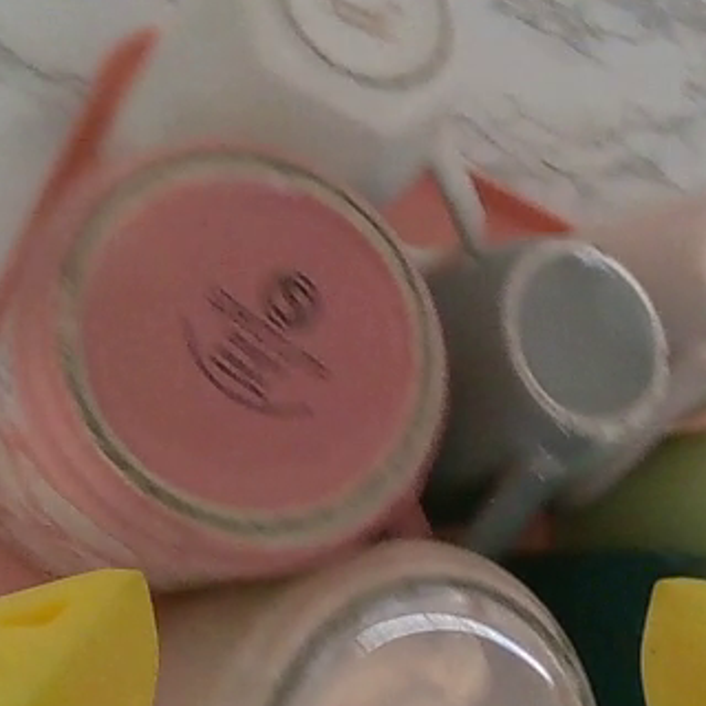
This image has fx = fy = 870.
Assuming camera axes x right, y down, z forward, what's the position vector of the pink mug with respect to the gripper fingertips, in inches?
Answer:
(-1.3, -0.9, 2.4)
